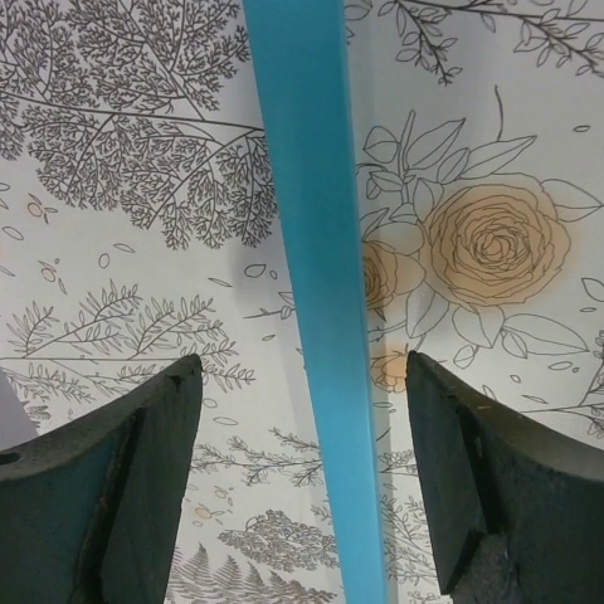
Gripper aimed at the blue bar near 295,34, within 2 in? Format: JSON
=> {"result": false}
